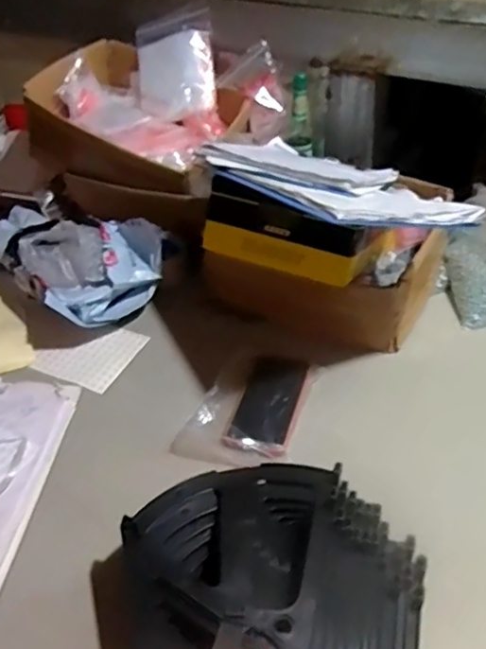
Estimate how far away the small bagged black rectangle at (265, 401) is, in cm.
73.5
